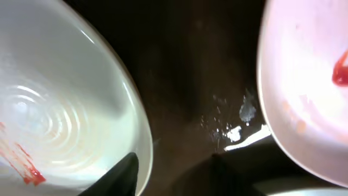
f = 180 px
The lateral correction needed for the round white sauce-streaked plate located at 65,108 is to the left.
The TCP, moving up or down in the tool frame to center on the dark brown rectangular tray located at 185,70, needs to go 4.3 cm up.
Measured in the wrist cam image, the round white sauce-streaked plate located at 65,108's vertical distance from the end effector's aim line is 1.6 cm up.
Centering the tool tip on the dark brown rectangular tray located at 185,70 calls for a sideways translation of 0.7 cm to the right.
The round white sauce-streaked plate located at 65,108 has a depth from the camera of 11.5 cm.
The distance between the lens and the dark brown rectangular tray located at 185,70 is 10.1 cm.
